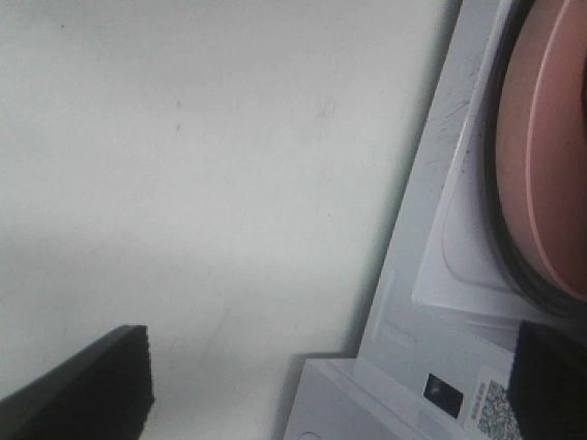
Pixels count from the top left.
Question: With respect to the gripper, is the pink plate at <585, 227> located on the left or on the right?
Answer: Right.

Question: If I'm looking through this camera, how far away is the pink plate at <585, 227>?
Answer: About 0.32 m.

